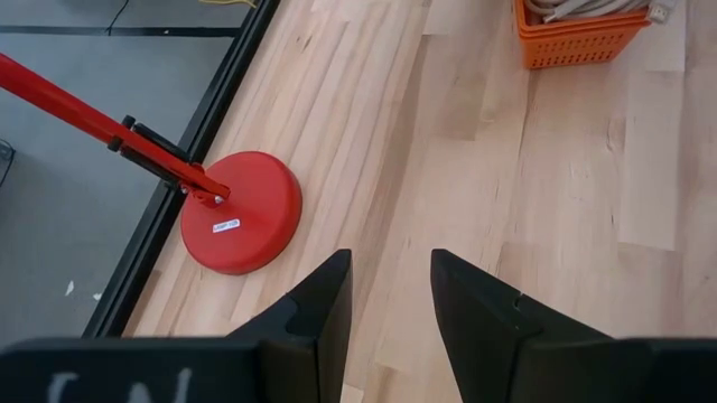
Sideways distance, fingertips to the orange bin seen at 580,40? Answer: 20.6 centimeters to the right.
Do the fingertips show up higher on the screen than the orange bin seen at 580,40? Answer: No.
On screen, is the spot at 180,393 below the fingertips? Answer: Yes.
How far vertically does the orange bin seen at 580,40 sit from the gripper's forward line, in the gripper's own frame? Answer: 8.7 centimeters up.
